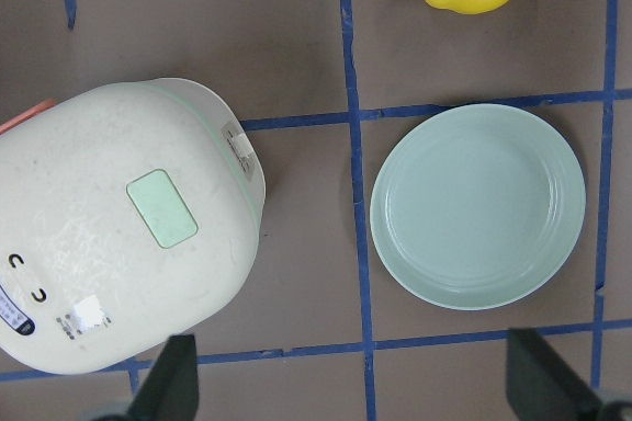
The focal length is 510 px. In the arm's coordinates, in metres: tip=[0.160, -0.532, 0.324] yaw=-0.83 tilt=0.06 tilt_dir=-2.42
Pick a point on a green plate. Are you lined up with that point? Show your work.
Green plate: at (480, 196)
Spot straight below the gripper: (324, 164)
Gap right in the image ≈ 0.150 m
Gap up in the image ≈ -0.034 m
Image right, in the arm's axes = (cos(yaw), sin(yaw)) = (cos(-0.83), sin(-0.83)) = (0.675, -0.738)
Image up, in the arm's axes = (-sin(yaw), cos(yaw)) = (0.738, 0.675)
Move = gap right × image right + gap up × image up = 0.150 × (0.675, -0.738) + (-0.034) × (0.738, 0.675) = (0.076, -0.134) m
Goal = tip + move = (0.160, -0.532) + (0.076, -0.134) = (0.236, -0.666) m
Length of the move = √(0.076² + (-0.134)²) = 0.154 m
Lined up (within 0.02 m)? 0.154 ≥ 0.02, so no
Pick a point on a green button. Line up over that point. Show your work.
Green button: at (153, 193)
Spot straight below the gripper: (324, 164)
Gap right in the image ≈ -0.105 m
Gap up in the image ≈ 0.019 m (as if seen from straight overhead; perspective puts the point's pixel below the landing spot)
Image right, in the arm's axes = (cos(yaw), sin(yaw)) = (cos(-0.83), sin(-0.83)) = (0.675, -0.738)
Image up, in the arm's axes = (-sin(yaw), cos(yaw)) = (0.738, 0.675)
Move = gap right × image right + gap up × image up = -0.105 × (0.675, -0.738) + 0.019 × (0.738, 0.675) = (-0.057, 0.090) m
Goal = tip + move = (0.160, -0.532) + (-0.057, 0.090) = (0.103, -0.442) m
Length of the move = √((-0.057)² + 0.090²) = 0.107 m
Lined up before moving (within 0.02 m)? 0.107 ≥ 0.02, so no
